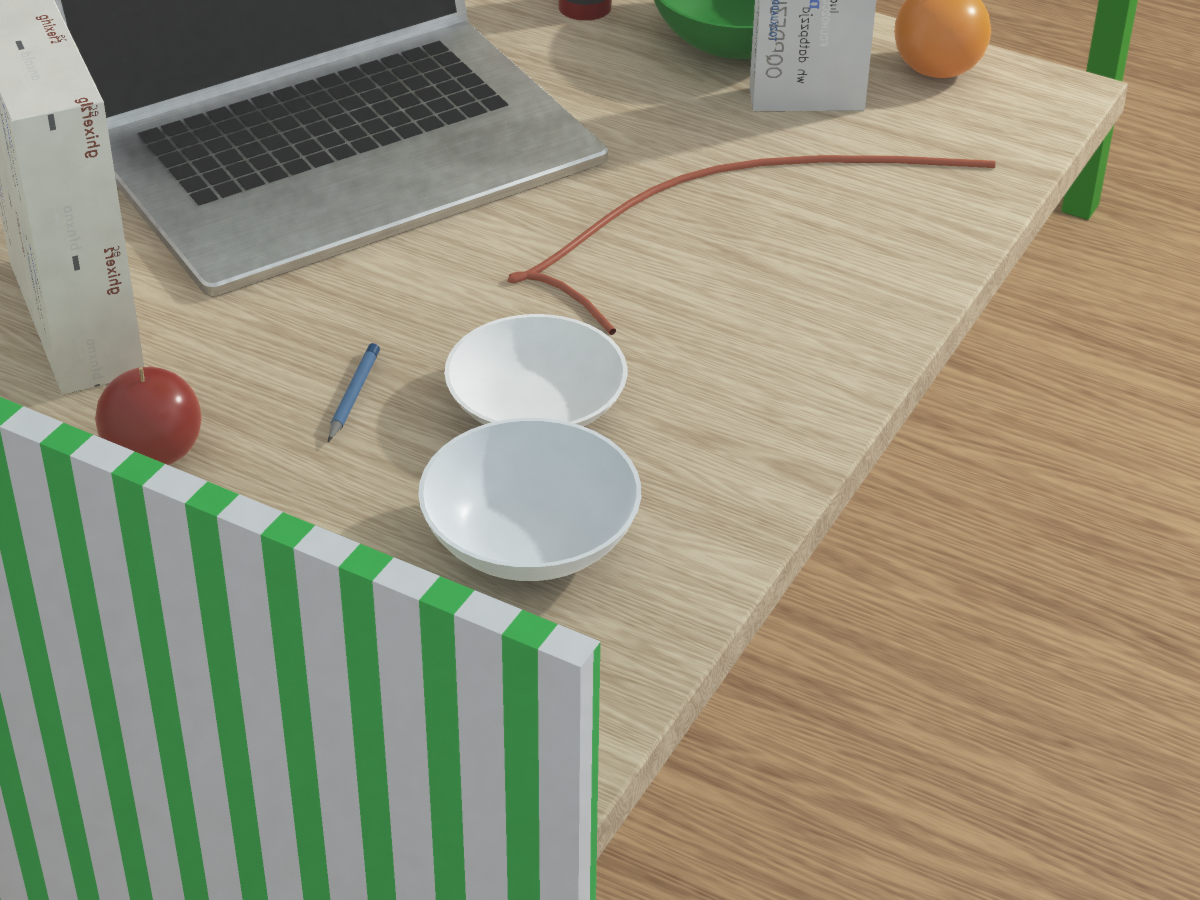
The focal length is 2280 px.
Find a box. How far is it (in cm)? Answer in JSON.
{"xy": [62, 201], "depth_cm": 143.1}
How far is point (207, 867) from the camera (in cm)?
141.5
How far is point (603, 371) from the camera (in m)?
1.529
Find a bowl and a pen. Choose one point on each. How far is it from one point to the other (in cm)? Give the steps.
Bowl: pixel (530, 497), depth ≈ 144.7 cm
Pen: pixel (353, 389), depth ≈ 151.9 cm
Offset in the image plane ≈ 13.9 cm
Depth offset = 151.9 - 144.7 = 7.2 cm
Distance = √(offset in the image plane² + depth offset²) = √(13.9² + 7.2²) = 15.7 cm
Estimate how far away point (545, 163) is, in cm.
171.7
